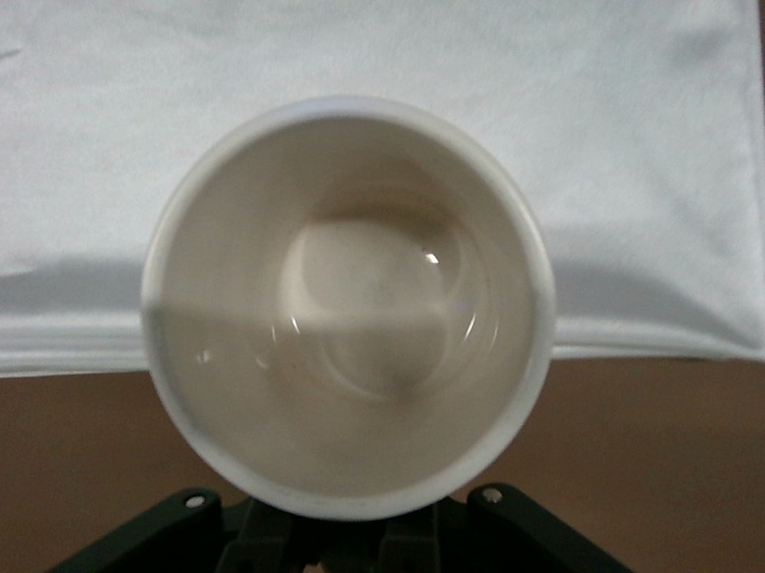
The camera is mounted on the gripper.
Tell me the width of the cup in the real world. -> 10.1 centimetres
What's the depth to the cup? -> 19.6 centimetres
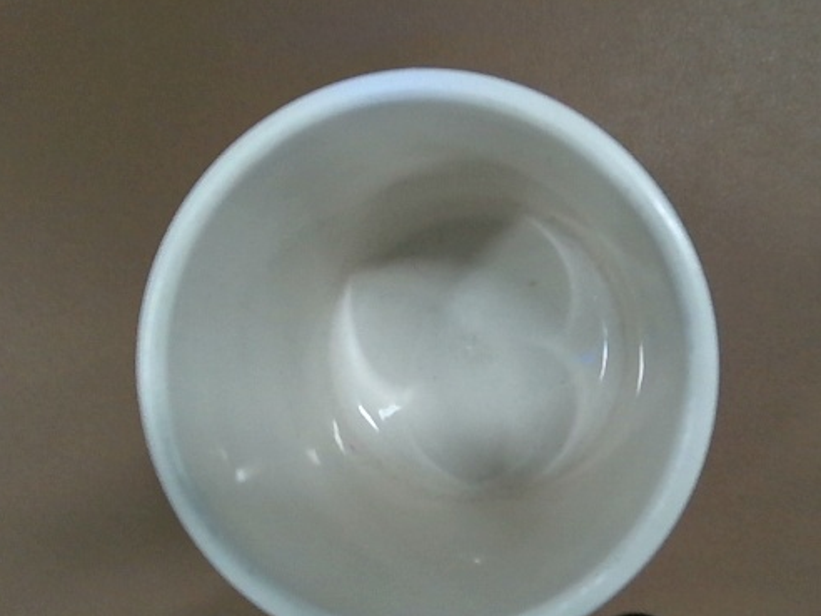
Tell me the width of the white mug in the real world. -> 9.5 centimetres
What's the depth to the white mug? -> 18.5 centimetres
